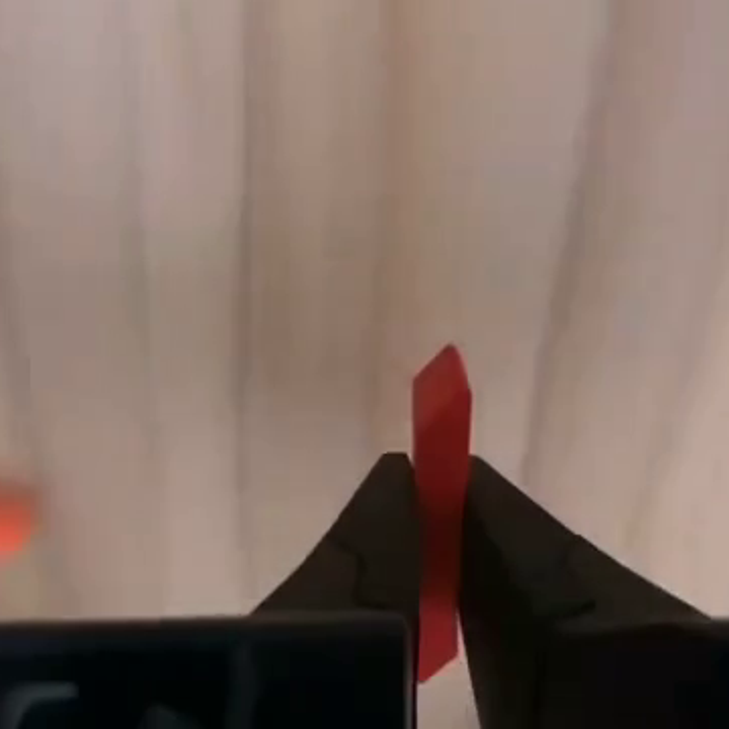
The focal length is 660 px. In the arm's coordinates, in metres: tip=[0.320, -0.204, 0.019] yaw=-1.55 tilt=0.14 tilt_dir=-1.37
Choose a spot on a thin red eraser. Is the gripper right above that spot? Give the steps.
Thin red eraser: at (436, 503)
Going straight down, the gripper lands at: (422, 427)
Error right in the image ≈ -0.005 m, ignoring height (the point only appears right of the landing spot because of the viewpoint)
Error up in the image ≈ 0.005 m, ignoring height (the point only appears below the landing spot because of the viewpoint)
Image right, in the arm's axes = (cos(yaw), sin(yaw)) = (cos(-1.55), sin(-1.55)) = (0.021, -1.000)
Image up, in the arm's axes = (-sin(yaw), cos(yaw)) = (1.000, 0.021)
Move = error right × image right + error up × image up = -0.005 × (0.021, -1.000) + 0.005 × (1.000, 0.021) = (0.005, 0.005) m
Goal = tip + move = (0.320, -0.204) + (0.005, 0.005) = (0.325, -0.199) m
Distance to move = √(0.005² + 0.005²) = 0.007 m
Lined up (within 0.02 m)? 0.007 < 0.02, so yes
